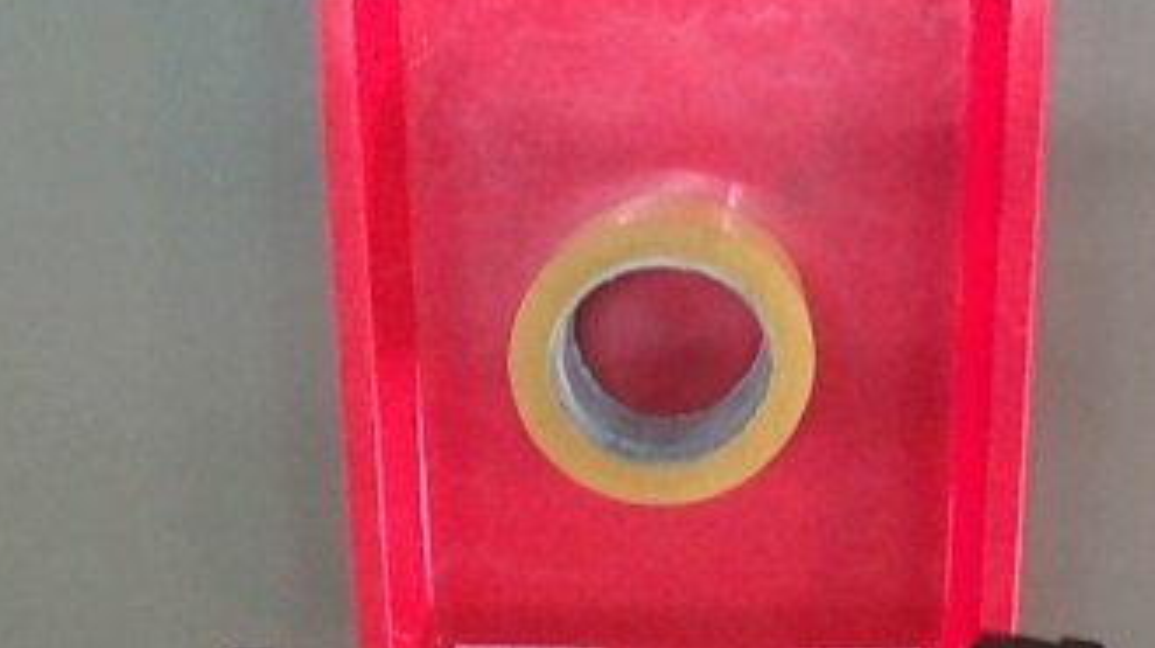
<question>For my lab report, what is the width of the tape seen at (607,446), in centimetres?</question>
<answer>I'd estimate 11.4 centimetres.</answer>
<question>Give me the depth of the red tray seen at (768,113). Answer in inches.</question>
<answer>Its depth is about 20.7 inches.</answer>
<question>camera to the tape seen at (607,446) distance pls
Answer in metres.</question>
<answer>Roughly 0.514 metres.</answer>
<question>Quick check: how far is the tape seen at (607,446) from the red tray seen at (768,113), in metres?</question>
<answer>Around 0.142 metres.</answer>
